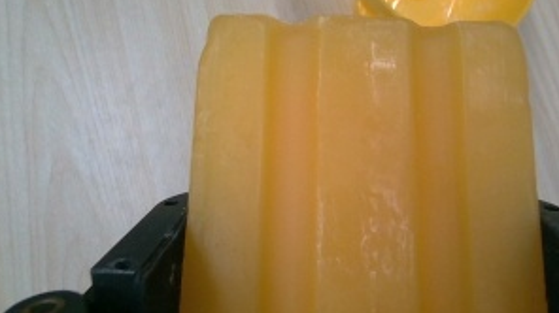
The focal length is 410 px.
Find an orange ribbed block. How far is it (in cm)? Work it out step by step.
Location: (365, 306)
Endpoints: (189, 214), (537, 214)
Apparent size = 537 - 189 = 348 px
Actual size ~ 6.7 cm
Depth = focal length * actual size / apparent size = 410 * 6.7 / 348 = 7.9 cm
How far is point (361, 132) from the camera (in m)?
0.080
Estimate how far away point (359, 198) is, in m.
0.078
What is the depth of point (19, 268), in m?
0.172
